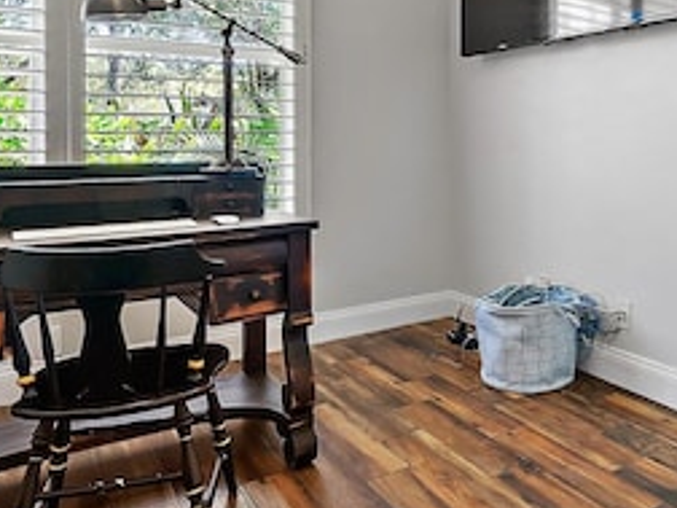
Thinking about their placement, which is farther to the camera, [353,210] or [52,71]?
[353,210]

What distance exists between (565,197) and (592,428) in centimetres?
109

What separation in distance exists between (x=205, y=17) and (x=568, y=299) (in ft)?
6.84

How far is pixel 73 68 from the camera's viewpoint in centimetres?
310

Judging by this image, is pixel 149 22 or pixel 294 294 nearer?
pixel 294 294

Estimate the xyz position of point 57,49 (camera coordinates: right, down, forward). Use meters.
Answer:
(-1.08, -0.85, 3.07)

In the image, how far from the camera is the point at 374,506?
213cm

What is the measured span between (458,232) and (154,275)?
2.41 metres

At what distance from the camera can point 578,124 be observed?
9.53 ft

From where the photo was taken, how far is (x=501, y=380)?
2857mm

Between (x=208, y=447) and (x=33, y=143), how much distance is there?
55.4 inches

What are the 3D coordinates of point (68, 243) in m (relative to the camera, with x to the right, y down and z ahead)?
(-0.68, -0.05, 2.11)

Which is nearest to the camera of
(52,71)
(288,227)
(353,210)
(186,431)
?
(186,431)

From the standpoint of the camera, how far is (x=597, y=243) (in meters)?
2.88

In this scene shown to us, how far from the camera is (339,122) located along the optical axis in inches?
142

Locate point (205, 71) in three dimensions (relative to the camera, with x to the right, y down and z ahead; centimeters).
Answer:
(-57, -85, 330)

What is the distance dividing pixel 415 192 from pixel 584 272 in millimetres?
1199

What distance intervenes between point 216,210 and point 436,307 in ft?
5.80

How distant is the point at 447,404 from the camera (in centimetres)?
278

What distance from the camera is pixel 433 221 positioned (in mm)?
3929

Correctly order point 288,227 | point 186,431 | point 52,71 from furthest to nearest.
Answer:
point 52,71
point 288,227
point 186,431

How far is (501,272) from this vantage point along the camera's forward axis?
359cm
